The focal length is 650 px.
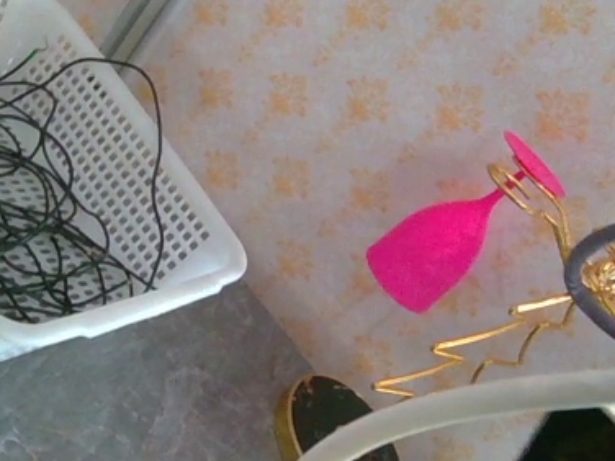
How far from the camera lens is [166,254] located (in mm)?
564

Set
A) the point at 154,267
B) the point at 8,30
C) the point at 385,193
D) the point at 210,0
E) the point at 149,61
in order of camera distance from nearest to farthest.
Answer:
1. the point at 154,267
2. the point at 8,30
3. the point at 385,193
4. the point at 210,0
5. the point at 149,61

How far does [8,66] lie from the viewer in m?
0.609

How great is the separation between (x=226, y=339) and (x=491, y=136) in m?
0.325

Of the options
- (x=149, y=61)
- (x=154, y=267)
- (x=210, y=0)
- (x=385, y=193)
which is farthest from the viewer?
(x=149, y=61)

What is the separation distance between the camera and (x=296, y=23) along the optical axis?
0.711 meters

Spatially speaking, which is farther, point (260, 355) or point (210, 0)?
point (210, 0)

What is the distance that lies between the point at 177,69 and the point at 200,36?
0.164 ft

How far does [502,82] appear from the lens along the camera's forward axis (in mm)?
635

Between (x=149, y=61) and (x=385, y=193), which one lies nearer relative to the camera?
(x=385, y=193)

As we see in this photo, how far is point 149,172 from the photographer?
1.866 feet

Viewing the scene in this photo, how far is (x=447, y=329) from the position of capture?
0.693 meters

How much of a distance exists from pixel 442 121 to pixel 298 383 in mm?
298

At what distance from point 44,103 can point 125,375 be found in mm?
276

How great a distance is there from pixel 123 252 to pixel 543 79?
16.42 inches

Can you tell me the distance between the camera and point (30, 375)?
442 mm

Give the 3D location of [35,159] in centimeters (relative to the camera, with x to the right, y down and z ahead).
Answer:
(-25.6, -6.7, 59.0)

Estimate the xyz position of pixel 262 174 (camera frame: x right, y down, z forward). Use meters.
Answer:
(-0.054, -0.065, 0.759)

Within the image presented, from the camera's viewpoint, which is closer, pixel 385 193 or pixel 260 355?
pixel 260 355

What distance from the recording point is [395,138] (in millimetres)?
687

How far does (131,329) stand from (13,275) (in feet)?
0.365

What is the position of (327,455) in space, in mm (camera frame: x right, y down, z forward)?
(2, 25, 70)

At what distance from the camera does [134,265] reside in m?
0.568
